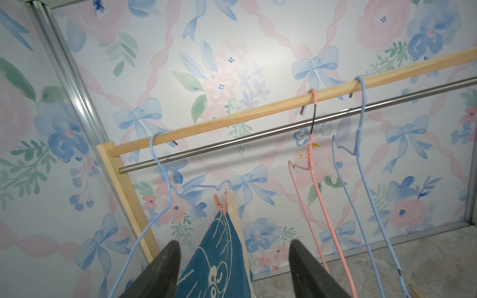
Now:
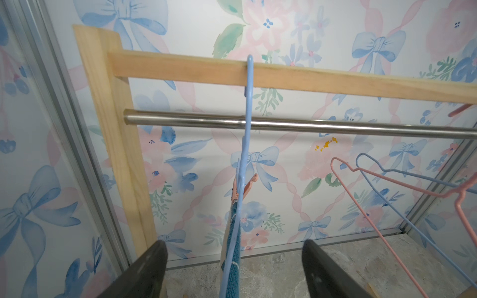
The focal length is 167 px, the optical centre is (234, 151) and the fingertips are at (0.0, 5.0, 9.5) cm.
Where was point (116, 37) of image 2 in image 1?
[110, 143]
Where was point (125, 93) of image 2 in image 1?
[118, 161]
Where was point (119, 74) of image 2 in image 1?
[113, 155]
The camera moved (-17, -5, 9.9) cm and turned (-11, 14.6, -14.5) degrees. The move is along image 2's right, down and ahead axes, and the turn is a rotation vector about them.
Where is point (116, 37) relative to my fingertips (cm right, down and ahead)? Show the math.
In image 1: (110, 143)
Lens distortion: small
Corrected for the turn = (110, 143) rotated by (11, -14.6, 14.5) degrees = (30, 54)
Disparity in x = 30 - 116 = -86 px
Pixels from centre = 30 - 234 = -204 px
Depth = (focal length · move right - pixels from centre · move ahead) / disparity = (167 · (-17) - (-204) · 9.9) / (-86) = (-2839 - (-2019.6)) / (-86) = -819.4 / (-86) = 9.5 cm
Right of the camera ≈ -6.8 cm
Down from the camera ≈ -6.1 cm
From the fingertips = (right, down, depth) - fingertips = (-6.8, -6.1, 9.5) - (0.0, 5.0, 9.5) = (-6.8, -11.1, 0.0) cm
Between the fingers? no
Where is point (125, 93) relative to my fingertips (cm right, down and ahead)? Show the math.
In image 1: (118, 161)
Lens distortion: small
Corrected for the turn = (118, 161) rotated by (11, -14.6, 14.5) degrees = (41, 83)
Disparity in x = 41 - 125 = -84 px
Pixels from centre = 41 - 234 = -193 px
Depth = (focal length · move right - pixels from centre · move ahead) / disparity = (167 · (-17) - (-193) · 9.9) / (-84) = (-2839 - (-1910.7)) / (-84) = -928.3 / (-84) = 11.1 cm
Right of the camera ≈ -7.3 cm
Down from the camera ≈ -3.6 cm
From the fingertips = (right, down, depth) - fingertips = (-7.3, -3.6, 11.1) - (0.0, 5.0, 9.5) = (-7.3, -8.6, 1.6) cm
Between the fingers? no
